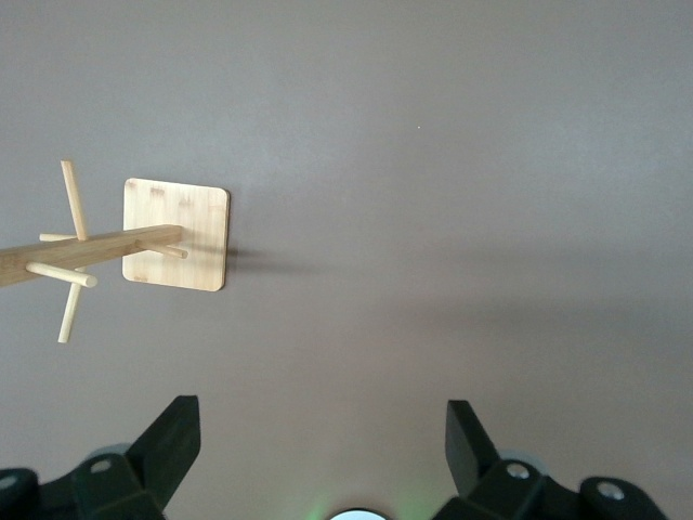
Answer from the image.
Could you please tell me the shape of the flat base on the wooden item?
It is a square with rounded corners.
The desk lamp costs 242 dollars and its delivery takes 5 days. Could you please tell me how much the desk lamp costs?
242 dollars
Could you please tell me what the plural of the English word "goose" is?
The plural of "goose" is "geese".
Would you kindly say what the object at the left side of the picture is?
It is a wooden stand with several pegs, like a mug tree.
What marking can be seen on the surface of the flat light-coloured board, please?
Wood grain streaks
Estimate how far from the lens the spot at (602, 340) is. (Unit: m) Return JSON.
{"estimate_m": 0.646}
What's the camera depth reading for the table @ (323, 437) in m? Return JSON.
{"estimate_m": 0.696}
